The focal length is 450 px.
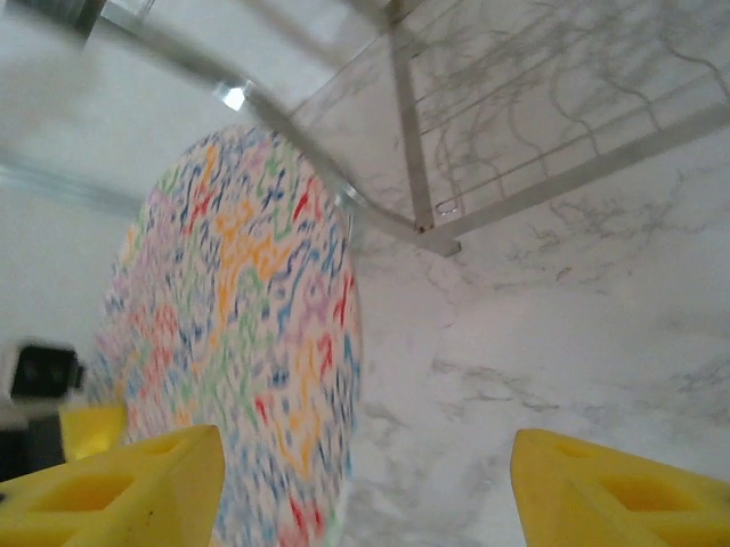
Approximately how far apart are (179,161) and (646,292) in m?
0.326

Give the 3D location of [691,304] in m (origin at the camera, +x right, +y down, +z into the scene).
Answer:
(0.219, 0.018, 0.297)

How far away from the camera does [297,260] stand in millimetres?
179

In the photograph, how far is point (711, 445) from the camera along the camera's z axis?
27.7 centimetres

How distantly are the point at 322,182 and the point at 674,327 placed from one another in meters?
0.271

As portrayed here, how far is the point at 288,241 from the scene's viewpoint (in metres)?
0.185

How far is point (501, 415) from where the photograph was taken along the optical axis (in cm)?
37.6

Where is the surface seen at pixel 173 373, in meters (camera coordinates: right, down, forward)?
(-0.103, 0.052, 0.241)

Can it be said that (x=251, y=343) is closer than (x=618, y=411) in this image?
Yes

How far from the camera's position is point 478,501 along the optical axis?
375 mm

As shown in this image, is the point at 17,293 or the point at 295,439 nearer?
the point at 295,439

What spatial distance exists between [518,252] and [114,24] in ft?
1.087

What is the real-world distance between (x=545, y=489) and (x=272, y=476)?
0.396 ft

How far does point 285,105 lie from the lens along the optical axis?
699 mm

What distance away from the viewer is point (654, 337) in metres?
0.309

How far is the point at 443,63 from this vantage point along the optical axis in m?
0.503

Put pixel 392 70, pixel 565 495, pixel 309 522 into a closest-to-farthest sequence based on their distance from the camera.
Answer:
pixel 565 495 < pixel 309 522 < pixel 392 70

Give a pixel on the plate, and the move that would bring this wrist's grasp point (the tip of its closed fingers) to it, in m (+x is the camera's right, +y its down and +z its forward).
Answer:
[228, 365], offset (-0.063, 0.004, 0.112)
